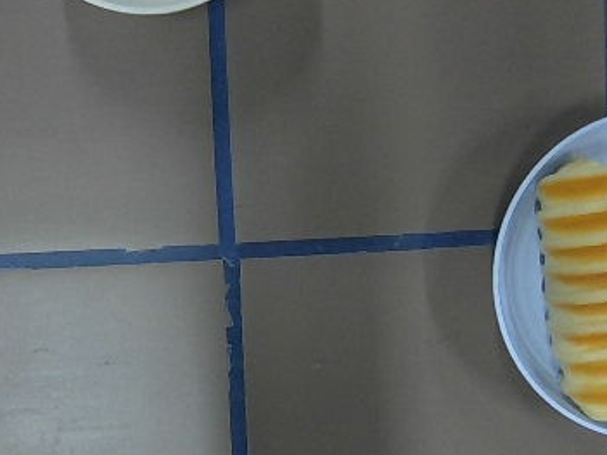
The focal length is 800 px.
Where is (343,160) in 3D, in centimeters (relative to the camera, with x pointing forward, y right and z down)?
(49.7, 2.4, -4.1)

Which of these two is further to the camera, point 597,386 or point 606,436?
point 606,436

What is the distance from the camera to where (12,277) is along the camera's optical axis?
0.47 meters

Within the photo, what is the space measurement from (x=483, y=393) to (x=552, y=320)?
63 millimetres

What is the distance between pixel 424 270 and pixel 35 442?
0.26 m

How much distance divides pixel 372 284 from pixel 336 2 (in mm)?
174

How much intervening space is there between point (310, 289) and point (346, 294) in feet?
0.07

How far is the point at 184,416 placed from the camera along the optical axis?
0.49 meters

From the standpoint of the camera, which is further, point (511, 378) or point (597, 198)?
point (511, 378)

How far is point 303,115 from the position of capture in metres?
0.49

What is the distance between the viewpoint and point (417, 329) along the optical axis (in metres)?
0.51

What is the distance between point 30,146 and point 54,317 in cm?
10.5

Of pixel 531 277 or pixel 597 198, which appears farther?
pixel 531 277

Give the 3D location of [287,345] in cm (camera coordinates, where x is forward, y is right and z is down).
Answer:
(49.7, -1.0, 7.3)

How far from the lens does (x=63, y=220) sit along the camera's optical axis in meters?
0.47

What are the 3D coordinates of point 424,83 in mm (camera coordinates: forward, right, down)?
(501, 74, -88)

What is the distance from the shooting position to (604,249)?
47.0 centimetres

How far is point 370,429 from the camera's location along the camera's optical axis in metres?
0.51

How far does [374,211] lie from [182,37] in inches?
6.23

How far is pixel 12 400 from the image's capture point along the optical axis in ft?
1.56

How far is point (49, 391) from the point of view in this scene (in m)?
0.48
